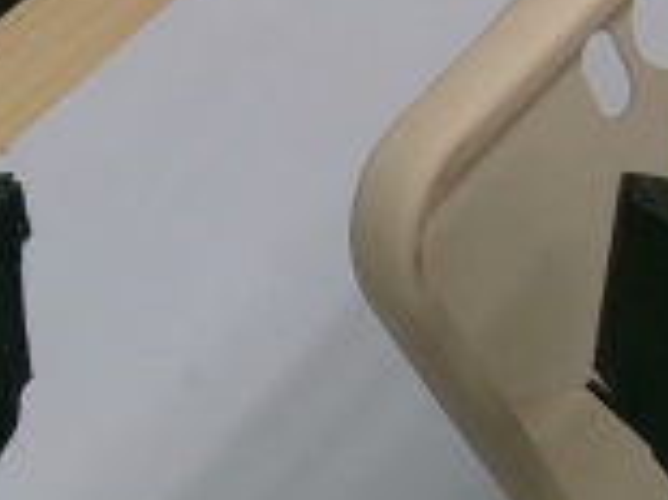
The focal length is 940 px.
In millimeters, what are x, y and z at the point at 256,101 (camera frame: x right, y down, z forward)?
(-32, -61, 381)

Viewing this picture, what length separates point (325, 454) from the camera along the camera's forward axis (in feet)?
0.96

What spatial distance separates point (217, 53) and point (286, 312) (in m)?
0.14

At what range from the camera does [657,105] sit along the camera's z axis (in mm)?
155

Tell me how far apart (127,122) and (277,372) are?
137 millimetres

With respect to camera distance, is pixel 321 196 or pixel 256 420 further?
pixel 321 196

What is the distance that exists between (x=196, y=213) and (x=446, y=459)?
5.25 inches

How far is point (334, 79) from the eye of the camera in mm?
381

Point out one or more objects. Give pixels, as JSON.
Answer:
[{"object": "case", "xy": [519, 260]}]

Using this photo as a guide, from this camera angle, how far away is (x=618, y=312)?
0.335 feet

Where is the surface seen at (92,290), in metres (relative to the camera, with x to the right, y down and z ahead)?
(-0.090, 0.015, 0.340)

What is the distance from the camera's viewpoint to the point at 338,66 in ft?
1.26

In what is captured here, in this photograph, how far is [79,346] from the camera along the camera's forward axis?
0.33 metres

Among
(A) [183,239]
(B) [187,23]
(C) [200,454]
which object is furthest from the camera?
(B) [187,23]

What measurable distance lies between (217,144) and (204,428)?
12.1cm

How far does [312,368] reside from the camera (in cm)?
31.1

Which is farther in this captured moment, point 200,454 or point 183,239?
point 183,239

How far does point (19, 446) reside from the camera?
30.9cm
